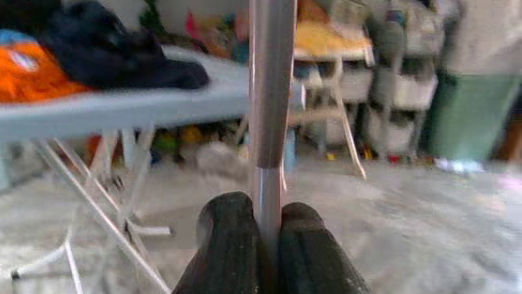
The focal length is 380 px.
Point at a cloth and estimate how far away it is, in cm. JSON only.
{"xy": [102, 55], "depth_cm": 63.5}
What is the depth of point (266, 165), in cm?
8.0
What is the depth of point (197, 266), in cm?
6.9
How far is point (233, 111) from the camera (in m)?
0.74
